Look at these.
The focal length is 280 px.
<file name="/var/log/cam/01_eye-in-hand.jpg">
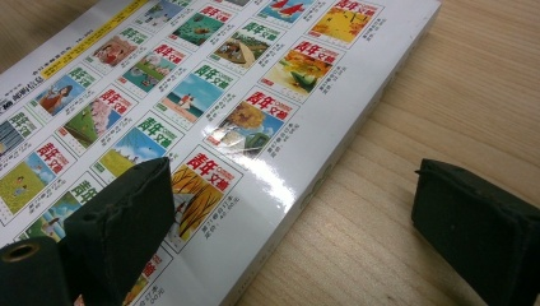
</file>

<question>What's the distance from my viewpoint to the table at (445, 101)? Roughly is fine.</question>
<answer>123 mm</answer>
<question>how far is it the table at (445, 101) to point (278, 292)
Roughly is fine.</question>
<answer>108 mm</answer>
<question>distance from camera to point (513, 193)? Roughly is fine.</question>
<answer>100 mm</answer>
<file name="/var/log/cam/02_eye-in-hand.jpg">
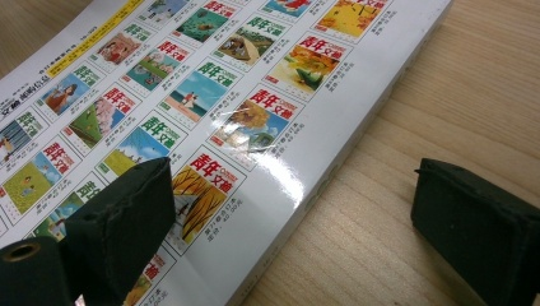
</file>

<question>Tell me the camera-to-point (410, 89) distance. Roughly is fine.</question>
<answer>123 mm</answer>
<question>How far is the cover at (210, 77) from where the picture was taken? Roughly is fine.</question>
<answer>128 mm</answer>
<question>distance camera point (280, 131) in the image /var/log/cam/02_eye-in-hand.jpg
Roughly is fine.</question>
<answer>106 mm</answer>
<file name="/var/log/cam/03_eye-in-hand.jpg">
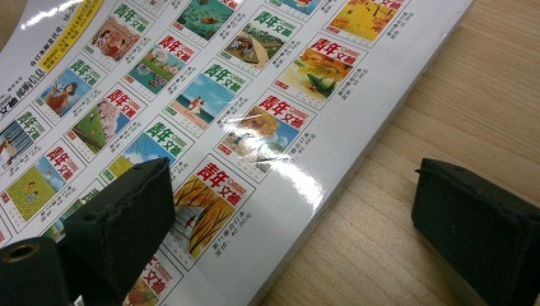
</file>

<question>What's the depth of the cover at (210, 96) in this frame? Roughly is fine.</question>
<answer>119 mm</answer>
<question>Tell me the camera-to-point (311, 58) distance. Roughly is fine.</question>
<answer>118 mm</answer>
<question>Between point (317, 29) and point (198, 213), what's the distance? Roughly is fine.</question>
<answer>94 mm</answer>
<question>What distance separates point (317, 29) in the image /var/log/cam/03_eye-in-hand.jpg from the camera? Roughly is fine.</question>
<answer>124 mm</answer>
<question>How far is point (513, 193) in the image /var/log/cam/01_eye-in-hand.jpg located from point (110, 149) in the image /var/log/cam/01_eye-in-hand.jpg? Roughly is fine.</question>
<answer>160 mm</answer>
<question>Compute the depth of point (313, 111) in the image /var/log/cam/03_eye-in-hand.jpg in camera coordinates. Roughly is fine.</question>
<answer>106 mm</answer>
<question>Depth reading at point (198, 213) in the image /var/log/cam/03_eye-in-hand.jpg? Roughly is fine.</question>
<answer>98 mm</answer>
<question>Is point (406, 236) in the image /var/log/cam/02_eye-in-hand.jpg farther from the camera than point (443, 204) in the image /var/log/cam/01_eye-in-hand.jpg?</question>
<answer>Yes</answer>
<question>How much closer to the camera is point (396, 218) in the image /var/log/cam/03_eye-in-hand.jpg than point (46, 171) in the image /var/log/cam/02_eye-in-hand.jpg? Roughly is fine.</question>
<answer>21 mm</answer>
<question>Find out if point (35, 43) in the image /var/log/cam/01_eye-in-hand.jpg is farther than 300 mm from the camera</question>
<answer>No</answer>
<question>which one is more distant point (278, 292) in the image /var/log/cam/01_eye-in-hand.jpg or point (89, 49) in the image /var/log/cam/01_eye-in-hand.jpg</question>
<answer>Point (89, 49) in the image /var/log/cam/01_eye-in-hand.jpg</answer>
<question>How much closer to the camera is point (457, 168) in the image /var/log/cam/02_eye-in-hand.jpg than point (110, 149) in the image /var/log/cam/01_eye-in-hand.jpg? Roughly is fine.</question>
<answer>43 mm</answer>
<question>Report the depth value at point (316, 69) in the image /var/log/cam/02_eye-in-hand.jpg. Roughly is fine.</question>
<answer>117 mm</answer>
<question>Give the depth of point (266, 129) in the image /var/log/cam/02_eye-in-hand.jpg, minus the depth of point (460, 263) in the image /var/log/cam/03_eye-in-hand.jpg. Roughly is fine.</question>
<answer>39 mm</answer>
